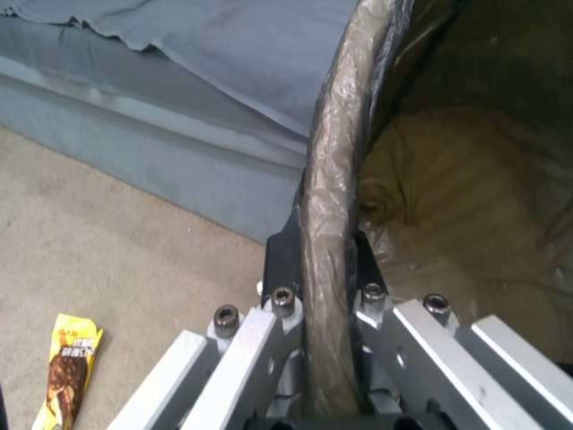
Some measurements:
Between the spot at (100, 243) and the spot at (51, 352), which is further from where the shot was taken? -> the spot at (100, 243)
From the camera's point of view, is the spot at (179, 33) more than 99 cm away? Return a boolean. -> false
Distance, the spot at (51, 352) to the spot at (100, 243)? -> 22.9 cm
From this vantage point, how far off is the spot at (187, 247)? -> 64.0 cm
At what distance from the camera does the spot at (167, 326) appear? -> 53.4 cm
